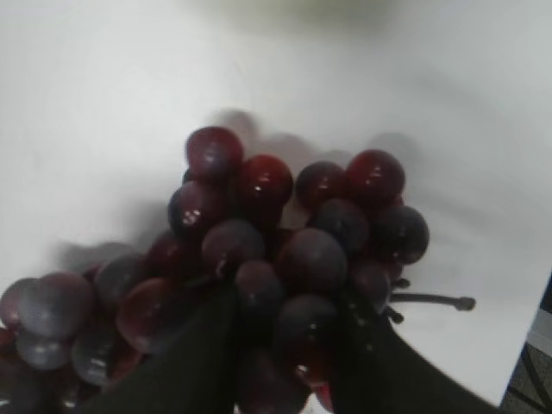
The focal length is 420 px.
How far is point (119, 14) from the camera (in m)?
0.146
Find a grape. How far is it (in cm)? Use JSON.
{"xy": [56, 304], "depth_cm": 12.5}
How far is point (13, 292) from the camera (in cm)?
14.4
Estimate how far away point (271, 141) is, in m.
0.155
